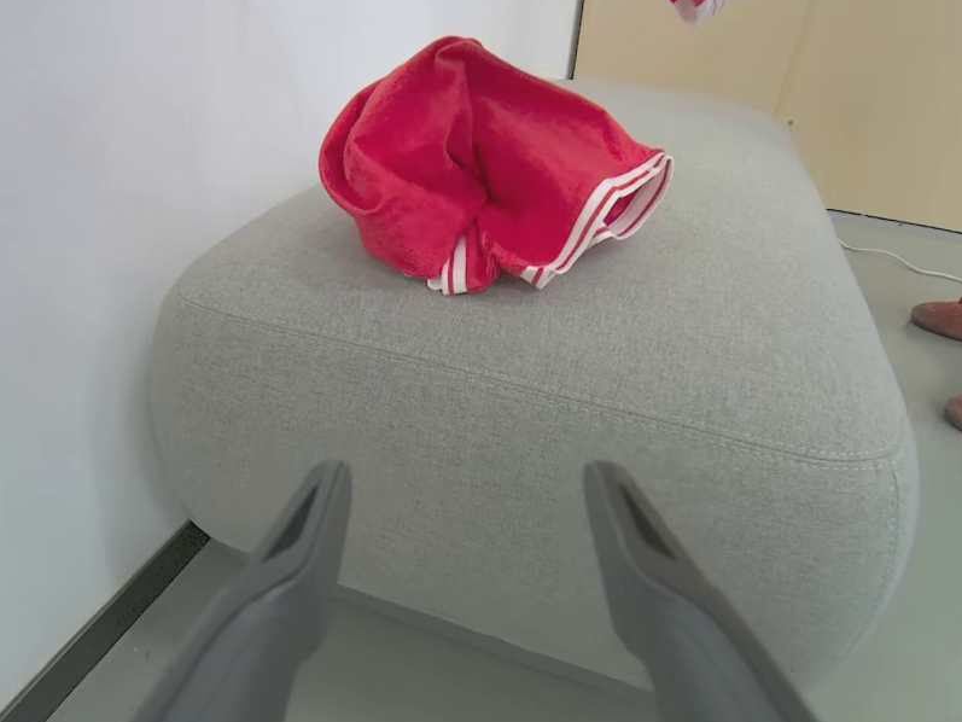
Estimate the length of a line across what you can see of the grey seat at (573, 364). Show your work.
True size ~ 49.4 cm
Endpoints: (207, 251), (917, 470)
Size in pixels = sqrt((917 - 207)**2 + (470 - 251)**2) = 743 px
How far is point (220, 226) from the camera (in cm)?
54.3
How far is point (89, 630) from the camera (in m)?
0.518
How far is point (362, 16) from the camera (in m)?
0.659
